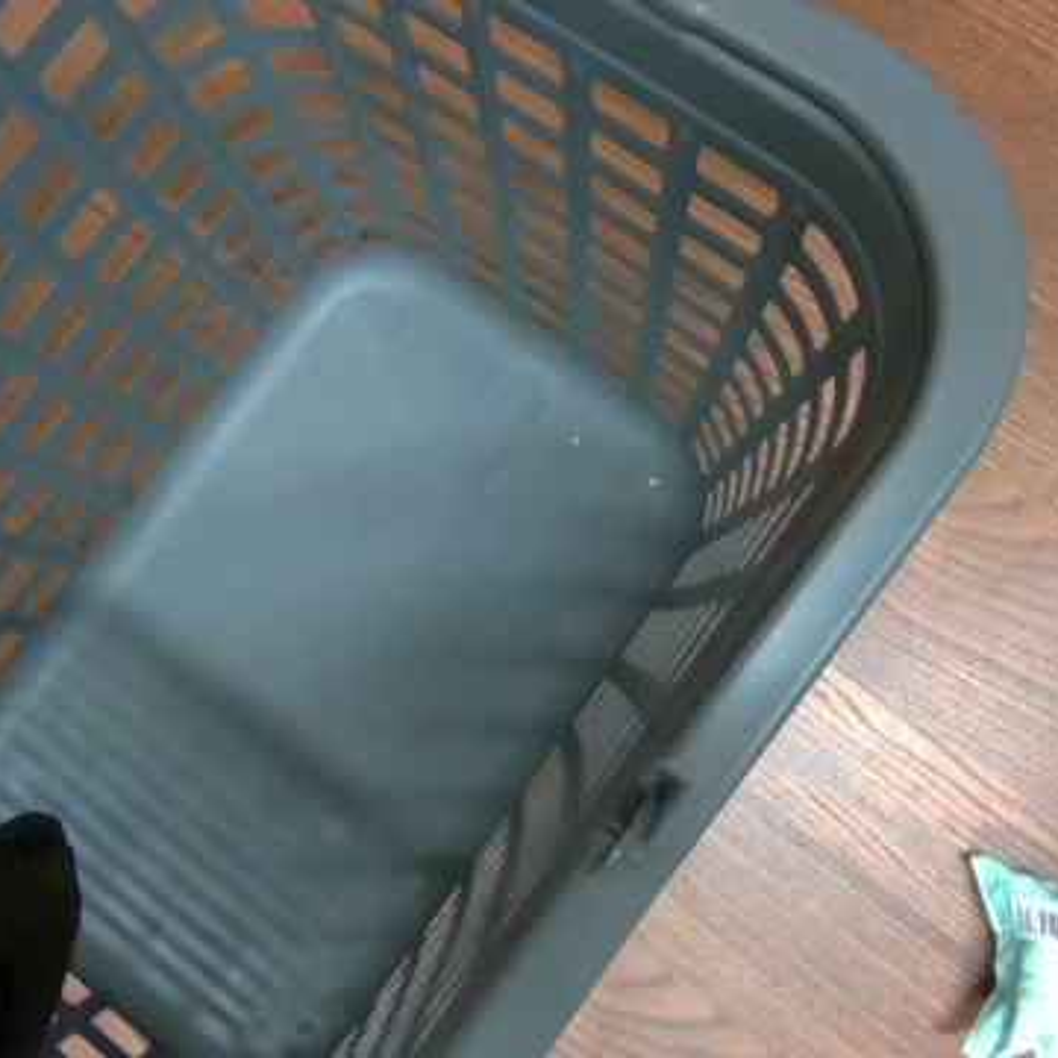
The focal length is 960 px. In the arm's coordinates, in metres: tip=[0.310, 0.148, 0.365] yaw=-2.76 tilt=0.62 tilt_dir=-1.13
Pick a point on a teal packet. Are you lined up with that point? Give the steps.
Teal packet: at (1035, 906)
Going straight down, the gripper lands at: (590, 728)
Offset right in the picture ≈ 0.047 m
Offset up in the picture ≈ -0.002 m
Picture right, in the arm's axes = (cos(yaw), sin(yaw)) = (cos(-2.76), sin(-2.76)) = (-0.928, -0.372)
Picture up, in the arm's axes = (-sin(yaw), cos(yaw)) = (0.372, -0.928)
Move = offset right × picture right + offset up × picture up = 0.047 × (-0.928, -0.372) + (-0.002) × (0.372, -0.928) = (-0.044, -0.016) m
New position = tip + move = (0.310, 0.148) + (-0.044, -0.016) = (0.266, 0.132) m
Length of the move = √((-0.044)² + (-0.016)²) = 0.047 m
Lined up (within 0.02 m)? 0.047 ≥ 0.02, so no
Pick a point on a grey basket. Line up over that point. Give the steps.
Grey basket: at (442, 321)
Going straight down, the gripper lands at: (590, 728)
Offset right in the picture ≈ -0.074 m
Offset up in the picture ≈ 0.198 m
Picture right, in the arm's axes = (cos(yaw), sin(yaw)) = (cos(-2.76), sin(-2.76)) = (-0.928, -0.372)
Picture up, in the arm's axes = (-sin(yaw), cos(yaw)) = (0.372, -0.928)
Move = offset right × picture right + offset up × picture up = -0.074 × (-0.928, -0.372) + 0.198 × (0.372, -0.928) = (0.142, -0.156) m
New position = tip + move = (0.310, 0.148) + (0.142, -0.156) = (0.452, -0.008) m
Length of the move = √(0.142² + (-0.156)²) = 0.211 m
Lined up before the move (within 0.02 m)? 0.211 ≥ 0.02, so no
